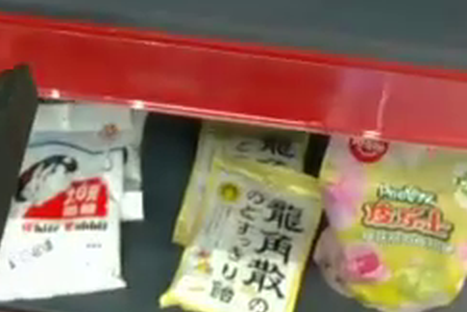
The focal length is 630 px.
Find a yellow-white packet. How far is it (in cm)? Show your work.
Location: (239, 274)
Edges: (198, 228), (303, 263)
Size in the image = sqrt((303 - 198)**2 + (263 - 228)**2) = 111 px
Physical size ~ 12.3 cm
Depth = focal length * physical size / size in the image = 630 * 12.3 / 111 = 69.8 cm
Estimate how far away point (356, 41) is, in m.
0.30
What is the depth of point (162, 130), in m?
0.81
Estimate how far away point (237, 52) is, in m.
0.30
